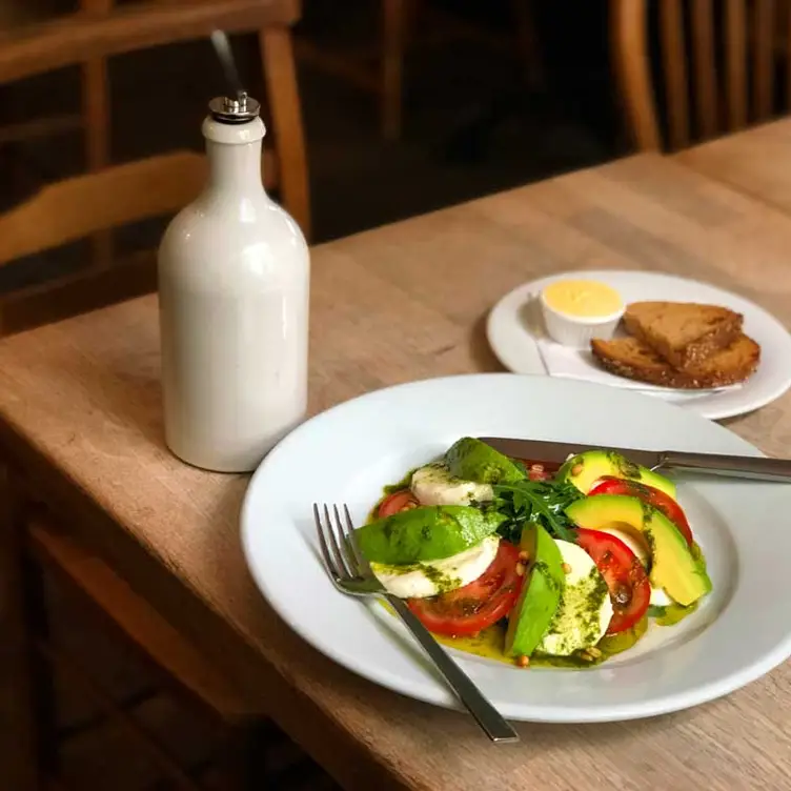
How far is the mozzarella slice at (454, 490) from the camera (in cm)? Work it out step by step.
Edges: (409, 486), (491, 486)
Real size ≈ 5.7 cm
Apparent size = 491 - 409 = 82 px
Focal length ≈ 1150 px
Depth = focal length × real size / apparent size = 1150 × 5.7 / 82 = 79.9 cm
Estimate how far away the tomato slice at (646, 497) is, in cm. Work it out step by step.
Edges: (589, 491), (693, 543)
Real size ≈ 8.0 cm
Apparent size = √((693 - 589)² + (543 - 491)²) = 116 px
Depth = focal length × real size / apparent size = 1150 × 8.0 / 116 = 79.3 cm
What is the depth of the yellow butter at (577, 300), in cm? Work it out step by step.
Edges: (541, 298), (622, 298)
Real size ≈ 7.6 cm
Apparent size = 622 - 541 = 81 px
Depth = focal length × real size / apparent size = 1150 × 7.6 / 81 = 107.9 cm
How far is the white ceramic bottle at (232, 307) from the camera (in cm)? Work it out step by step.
Edges: (235, 100), (232, 474)
Real size ≈ 26.5 cm
Apparent size = √((235 - 232)² + (474 - 100)²) = 374 px
Depth = focal length × real size / apparent size = 1150 × 26.5 / 374 = 81.5 cm
